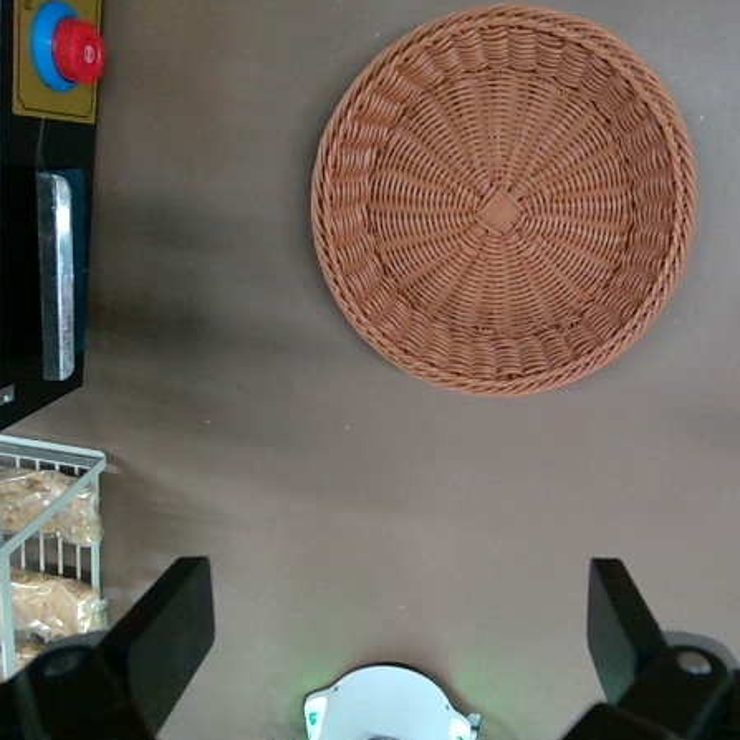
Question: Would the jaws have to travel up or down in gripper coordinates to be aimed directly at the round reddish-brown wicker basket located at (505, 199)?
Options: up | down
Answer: up

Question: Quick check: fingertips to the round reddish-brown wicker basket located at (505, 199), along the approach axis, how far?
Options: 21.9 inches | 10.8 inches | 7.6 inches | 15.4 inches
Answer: 15.4 inches

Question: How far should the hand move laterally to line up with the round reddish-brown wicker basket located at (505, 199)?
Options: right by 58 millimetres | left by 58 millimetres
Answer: right by 58 millimetres

